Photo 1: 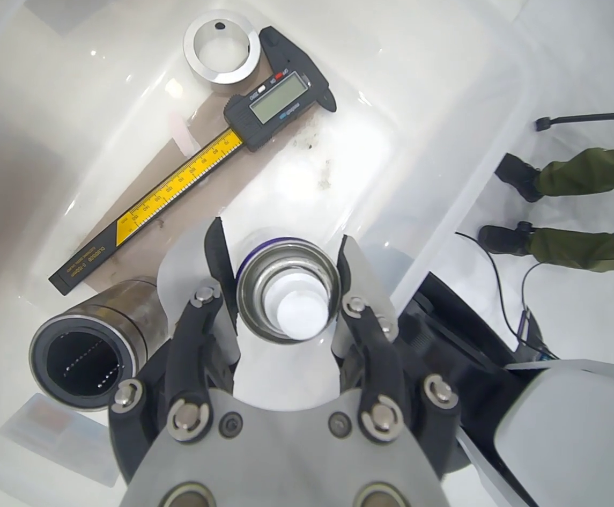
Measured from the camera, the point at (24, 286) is 16.0 cm away.
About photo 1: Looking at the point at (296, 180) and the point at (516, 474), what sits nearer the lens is the point at (296, 180).
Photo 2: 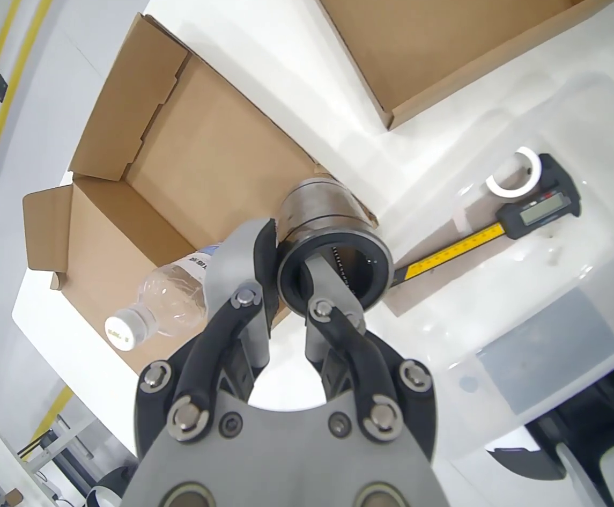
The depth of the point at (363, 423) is 6.0 cm.
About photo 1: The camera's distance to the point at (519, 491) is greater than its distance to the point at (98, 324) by 17.9 cm.
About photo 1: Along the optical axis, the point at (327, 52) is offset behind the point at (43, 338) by 8.7 cm.
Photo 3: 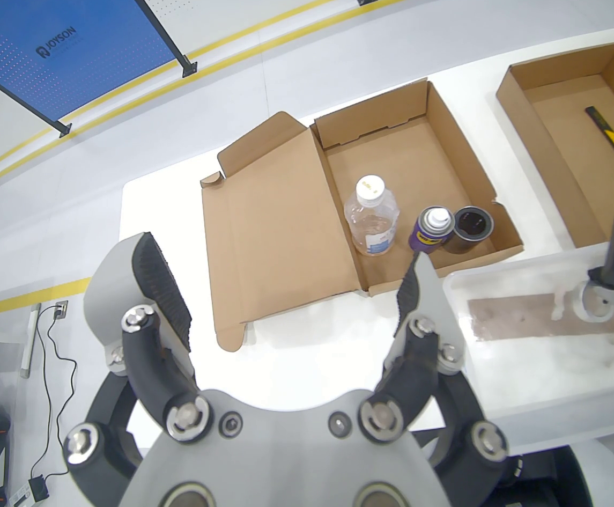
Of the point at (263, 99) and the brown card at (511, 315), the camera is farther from the point at (263, 99).
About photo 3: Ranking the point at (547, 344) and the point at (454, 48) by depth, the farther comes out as the point at (454, 48).
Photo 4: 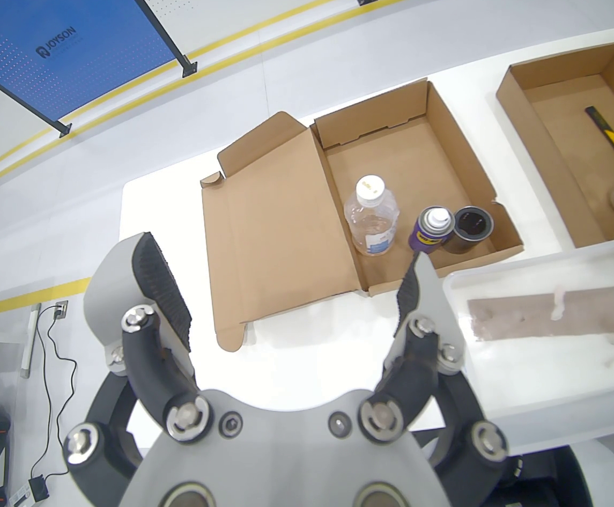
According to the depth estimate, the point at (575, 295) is 35.9 cm from the camera.
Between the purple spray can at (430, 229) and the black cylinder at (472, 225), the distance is 7.7 cm.
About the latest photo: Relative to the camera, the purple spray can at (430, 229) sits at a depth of 33.2 cm.
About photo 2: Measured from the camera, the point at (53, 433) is 220.7 cm away.
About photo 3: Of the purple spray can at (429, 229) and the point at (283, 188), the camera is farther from the point at (283, 188).
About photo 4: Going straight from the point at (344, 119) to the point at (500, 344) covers 43.6 cm.
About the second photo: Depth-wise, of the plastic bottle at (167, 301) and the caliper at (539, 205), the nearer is the plastic bottle.
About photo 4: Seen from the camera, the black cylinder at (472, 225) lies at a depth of 35.8 cm.
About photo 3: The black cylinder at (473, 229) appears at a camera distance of 35.9 cm.
